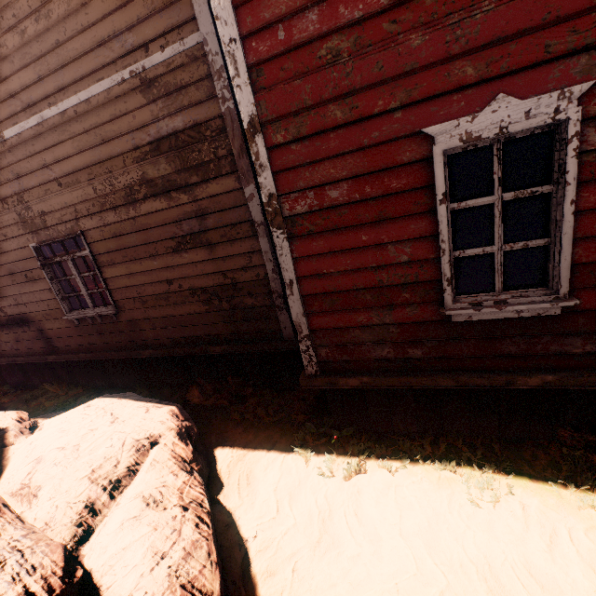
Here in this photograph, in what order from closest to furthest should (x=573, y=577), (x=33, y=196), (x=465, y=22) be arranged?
(x=465, y=22)
(x=573, y=577)
(x=33, y=196)

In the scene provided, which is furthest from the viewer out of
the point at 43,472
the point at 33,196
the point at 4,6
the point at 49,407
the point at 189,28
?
the point at 49,407

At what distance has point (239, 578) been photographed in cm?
271

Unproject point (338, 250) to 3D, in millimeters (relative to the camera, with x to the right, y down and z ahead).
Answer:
(404, -478, 2971)

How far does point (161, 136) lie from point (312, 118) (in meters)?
2.50

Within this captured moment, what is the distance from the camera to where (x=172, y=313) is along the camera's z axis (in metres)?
5.18

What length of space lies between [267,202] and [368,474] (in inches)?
125

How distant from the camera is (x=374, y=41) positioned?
2.29 metres

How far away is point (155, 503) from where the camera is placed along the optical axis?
9.06ft

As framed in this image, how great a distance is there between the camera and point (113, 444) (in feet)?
11.2

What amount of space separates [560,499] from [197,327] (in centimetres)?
497

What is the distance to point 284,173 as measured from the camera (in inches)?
113

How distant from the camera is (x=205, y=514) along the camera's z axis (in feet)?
9.01

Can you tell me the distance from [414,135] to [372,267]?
1172 mm

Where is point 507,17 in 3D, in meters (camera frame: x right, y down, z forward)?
(1.42, -1.90, 2.02)

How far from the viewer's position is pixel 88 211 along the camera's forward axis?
192 inches

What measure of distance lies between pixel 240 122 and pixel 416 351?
11.2ft

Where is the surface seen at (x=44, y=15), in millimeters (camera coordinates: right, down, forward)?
(-3296, -3671, 3871)

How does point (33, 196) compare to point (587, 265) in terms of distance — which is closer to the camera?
point (587, 265)

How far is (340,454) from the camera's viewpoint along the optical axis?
369 centimetres

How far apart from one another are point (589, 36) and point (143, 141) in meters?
4.61

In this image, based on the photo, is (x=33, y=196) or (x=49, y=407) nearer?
(x=33, y=196)

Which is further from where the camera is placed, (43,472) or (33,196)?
(33,196)
